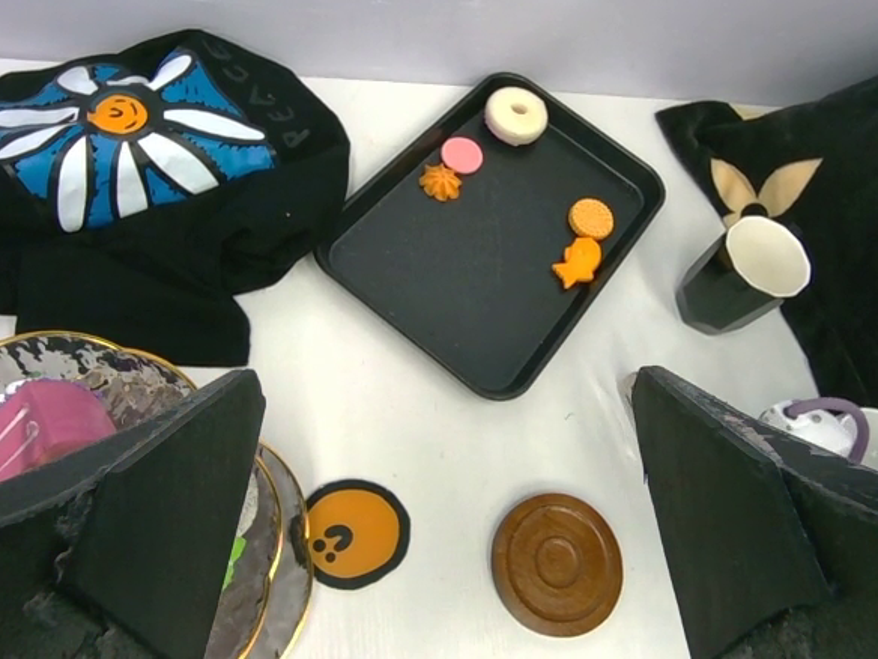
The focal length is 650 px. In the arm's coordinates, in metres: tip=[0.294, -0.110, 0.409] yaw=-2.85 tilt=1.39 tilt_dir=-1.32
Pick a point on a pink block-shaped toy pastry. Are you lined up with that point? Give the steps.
Pink block-shaped toy pastry: at (48, 419)
Where the gripper would land if lowered vertically: (338, 572)
Gap right in the picture ≈ -0.130 m
Gap up in the picture ≈ 0.025 m
Picture right, in the arm's axes = (cos(yaw), sin(yaw)) = (cos(-2.85), sin(-2.85)) = (-0.958, -0.287)
Picture up, in the arm's axes = (-sin(yaw), cos(yaw)) = (0.287, -0.958)
Move = gap right × picture right + gap up × picture up = -0.130 × (-0.958, -0.287) + 0.025 × (0.287, -0.958) = (0.132, 0.013) m
New position = tip + move = (0.294, -0.110) + (0.132, 0.013) = (0.426, -0.097) m
Distance to move = √(0.132² + 0.013²) = 0.133 m
Lined up (within 0.02 m)? 0.133 ≥ 0.02, so no
